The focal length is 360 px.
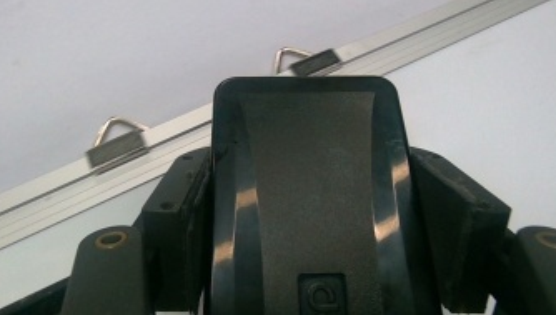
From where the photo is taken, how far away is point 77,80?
14.1 cm

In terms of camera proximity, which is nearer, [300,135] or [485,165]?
[300,135]

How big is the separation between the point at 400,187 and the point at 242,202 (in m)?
0.033

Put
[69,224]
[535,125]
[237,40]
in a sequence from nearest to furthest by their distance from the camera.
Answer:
[69,224] → [535,125] → [237,40]

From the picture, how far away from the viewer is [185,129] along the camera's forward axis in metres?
0.116

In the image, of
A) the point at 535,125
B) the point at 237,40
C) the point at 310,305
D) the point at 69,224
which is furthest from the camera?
the point at 237,40

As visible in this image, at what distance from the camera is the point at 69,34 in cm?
15.2

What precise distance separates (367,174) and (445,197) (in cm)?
1.6

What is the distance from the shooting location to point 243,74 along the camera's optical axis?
144mm

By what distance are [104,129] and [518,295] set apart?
130mm

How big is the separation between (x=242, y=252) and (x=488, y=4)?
5.96 inches

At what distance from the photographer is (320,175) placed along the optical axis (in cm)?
7.7

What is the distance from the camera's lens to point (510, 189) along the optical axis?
114mm

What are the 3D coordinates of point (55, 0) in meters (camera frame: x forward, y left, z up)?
(0.161, 0.101, 0.071)

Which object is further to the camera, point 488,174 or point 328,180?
point 488,174

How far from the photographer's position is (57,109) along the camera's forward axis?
135mm

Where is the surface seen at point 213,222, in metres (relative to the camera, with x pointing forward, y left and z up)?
(0.072, 0.013, -0.013)

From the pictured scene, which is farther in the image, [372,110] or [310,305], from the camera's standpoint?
[372,110]

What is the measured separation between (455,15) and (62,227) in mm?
163

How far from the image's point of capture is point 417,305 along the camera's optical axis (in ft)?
0.216

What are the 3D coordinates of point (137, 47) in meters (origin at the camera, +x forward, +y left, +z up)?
(0.149, 0.059, 0.046)

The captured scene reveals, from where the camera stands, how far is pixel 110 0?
162 millimetres

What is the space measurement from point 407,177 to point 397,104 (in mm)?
19
